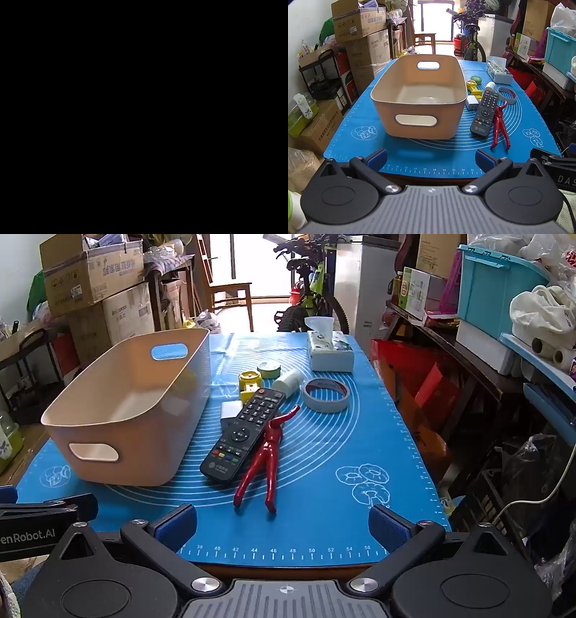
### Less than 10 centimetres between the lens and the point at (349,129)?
no

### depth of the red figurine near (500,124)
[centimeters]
31.8 centimetres

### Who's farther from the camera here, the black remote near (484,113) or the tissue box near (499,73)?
the tissue box

